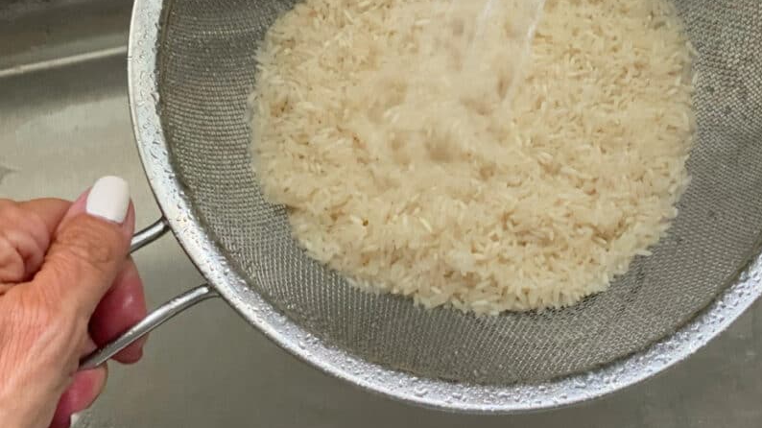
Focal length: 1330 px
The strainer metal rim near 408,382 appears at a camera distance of 15.2 in.
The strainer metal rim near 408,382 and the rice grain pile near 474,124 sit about 3.4 in from each other.
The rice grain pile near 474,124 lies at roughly 16.8 in from the camera.
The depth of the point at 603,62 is 17.3 in.
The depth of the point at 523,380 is 15.6 in.
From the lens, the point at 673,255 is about 16.8 in away.
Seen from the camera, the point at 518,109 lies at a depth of 16.9 in.
